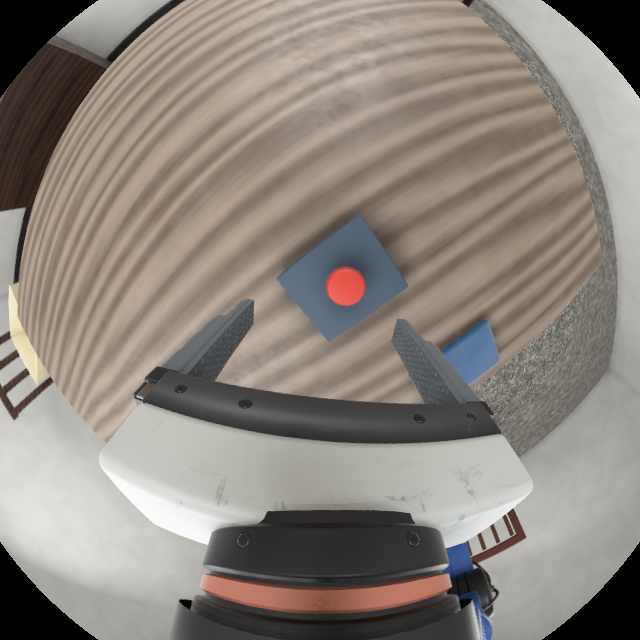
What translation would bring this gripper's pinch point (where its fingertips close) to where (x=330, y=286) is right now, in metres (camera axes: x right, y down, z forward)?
(0.007, -0.038, 0.049)

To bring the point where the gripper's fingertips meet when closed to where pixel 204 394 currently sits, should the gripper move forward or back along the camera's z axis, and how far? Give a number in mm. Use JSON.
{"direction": "back", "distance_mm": 140}

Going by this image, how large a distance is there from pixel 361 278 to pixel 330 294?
0.128ft

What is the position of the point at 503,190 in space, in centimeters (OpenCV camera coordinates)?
(29.3, -20.7, 25.3)

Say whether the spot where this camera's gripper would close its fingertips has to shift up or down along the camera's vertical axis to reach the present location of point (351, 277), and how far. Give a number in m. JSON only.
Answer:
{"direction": "up", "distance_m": 0.048}

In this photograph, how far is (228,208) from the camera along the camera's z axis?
0.283 metres

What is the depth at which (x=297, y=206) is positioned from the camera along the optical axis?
283 mm

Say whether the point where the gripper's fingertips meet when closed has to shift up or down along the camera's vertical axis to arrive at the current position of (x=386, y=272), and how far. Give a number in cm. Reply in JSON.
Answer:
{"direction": "up", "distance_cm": 6.0}

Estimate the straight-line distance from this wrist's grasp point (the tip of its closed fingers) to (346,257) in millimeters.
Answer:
104

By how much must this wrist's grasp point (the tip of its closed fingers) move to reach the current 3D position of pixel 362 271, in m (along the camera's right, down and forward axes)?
(0.047, -0.060, 0.071)

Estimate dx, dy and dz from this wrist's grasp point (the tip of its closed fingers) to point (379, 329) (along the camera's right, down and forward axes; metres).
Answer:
(0.085, 0.013, 0.138)

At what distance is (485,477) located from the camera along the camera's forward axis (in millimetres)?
45

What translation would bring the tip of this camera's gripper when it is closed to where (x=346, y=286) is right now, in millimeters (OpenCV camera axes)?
(25, -38, 48)

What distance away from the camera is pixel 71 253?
295 millimetres

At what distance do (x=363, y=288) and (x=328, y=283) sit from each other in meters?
0.040

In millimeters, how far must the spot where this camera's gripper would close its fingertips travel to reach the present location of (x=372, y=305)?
109

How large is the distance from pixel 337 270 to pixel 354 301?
0.040 meters

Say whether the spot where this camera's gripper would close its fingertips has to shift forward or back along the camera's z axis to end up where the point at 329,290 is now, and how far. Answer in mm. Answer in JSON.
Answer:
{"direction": "forward", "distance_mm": 51}

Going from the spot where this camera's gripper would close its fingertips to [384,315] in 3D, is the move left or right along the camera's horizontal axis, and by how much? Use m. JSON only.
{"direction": "right", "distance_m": 0.091}

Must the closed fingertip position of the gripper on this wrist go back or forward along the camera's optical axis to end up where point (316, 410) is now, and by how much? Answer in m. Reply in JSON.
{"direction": "back", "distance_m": 0.137}
